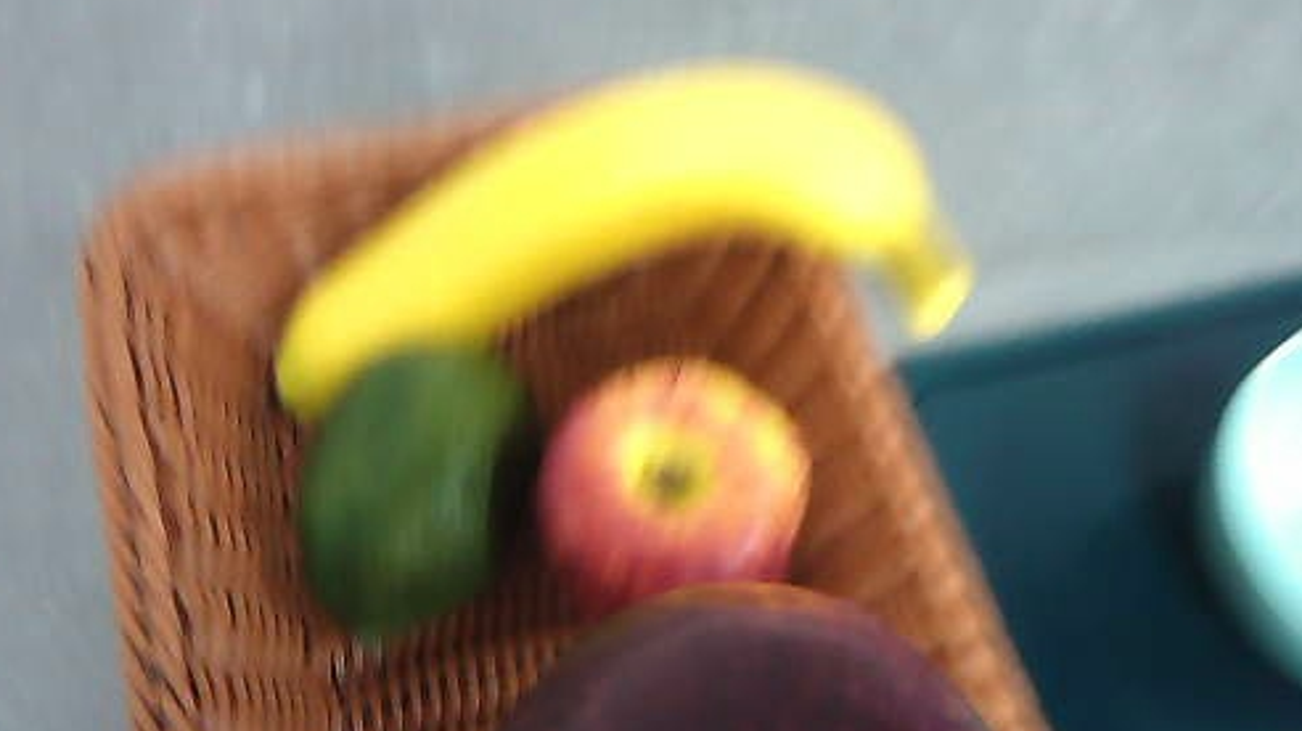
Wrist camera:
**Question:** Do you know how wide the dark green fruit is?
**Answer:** 5.4 cm

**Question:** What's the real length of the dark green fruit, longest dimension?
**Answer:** 7.7 cm

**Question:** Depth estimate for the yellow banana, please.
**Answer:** 32.1 cm

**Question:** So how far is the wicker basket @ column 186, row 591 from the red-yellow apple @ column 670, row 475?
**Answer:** 11.9 cm

